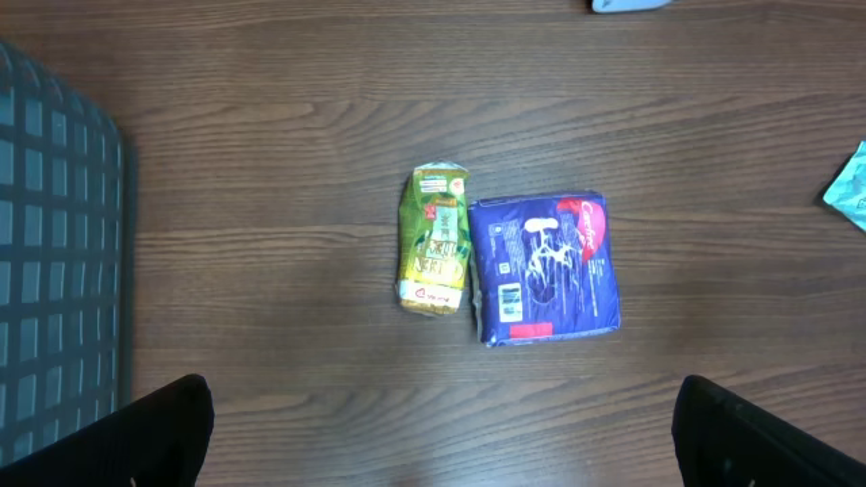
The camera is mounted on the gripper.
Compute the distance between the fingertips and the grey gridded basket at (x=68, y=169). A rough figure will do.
~15 inches
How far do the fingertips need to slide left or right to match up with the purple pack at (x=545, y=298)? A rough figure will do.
right by 4 inches
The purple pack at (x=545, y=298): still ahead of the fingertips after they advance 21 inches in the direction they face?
no
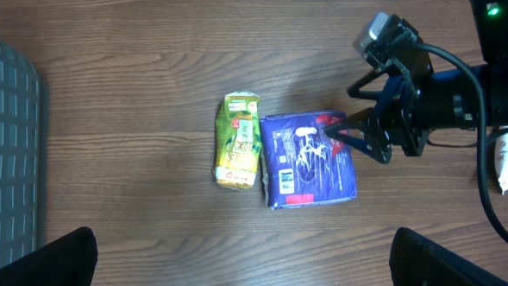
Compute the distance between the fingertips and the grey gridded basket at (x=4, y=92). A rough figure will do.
~15 inches
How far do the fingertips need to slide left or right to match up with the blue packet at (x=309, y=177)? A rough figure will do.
right by 4 inches
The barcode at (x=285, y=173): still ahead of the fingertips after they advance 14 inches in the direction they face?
no
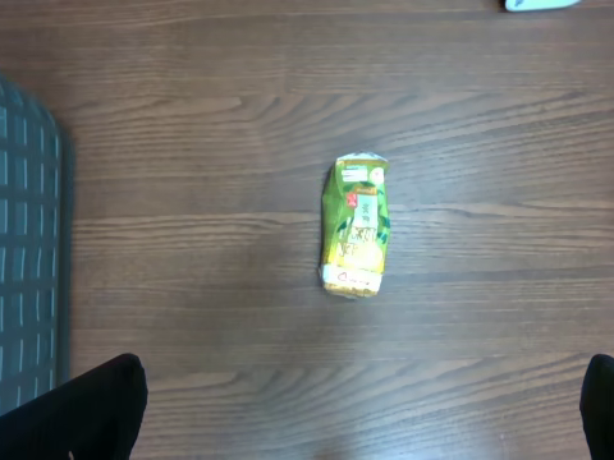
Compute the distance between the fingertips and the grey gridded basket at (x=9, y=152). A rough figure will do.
~15 inches
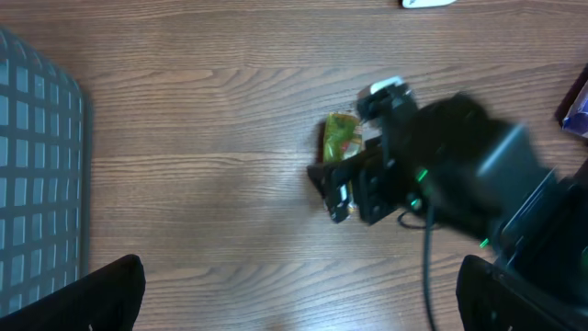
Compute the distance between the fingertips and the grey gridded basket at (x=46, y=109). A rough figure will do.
~15 inches
